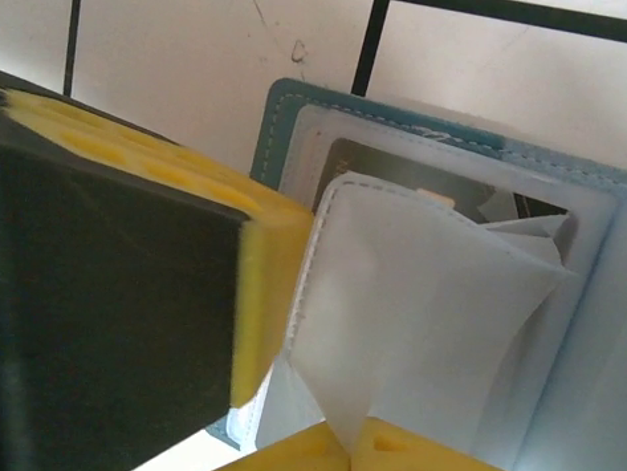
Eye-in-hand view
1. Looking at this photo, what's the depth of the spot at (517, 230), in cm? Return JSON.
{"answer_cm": 10.4}
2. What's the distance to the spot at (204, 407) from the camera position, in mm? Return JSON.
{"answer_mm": 87}
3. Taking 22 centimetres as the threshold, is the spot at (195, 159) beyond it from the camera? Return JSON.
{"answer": false}
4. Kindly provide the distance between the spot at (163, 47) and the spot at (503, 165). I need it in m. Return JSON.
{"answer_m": 0.100}
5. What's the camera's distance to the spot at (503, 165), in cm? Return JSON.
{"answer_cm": 10.7}
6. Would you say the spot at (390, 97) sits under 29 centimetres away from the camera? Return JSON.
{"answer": true}
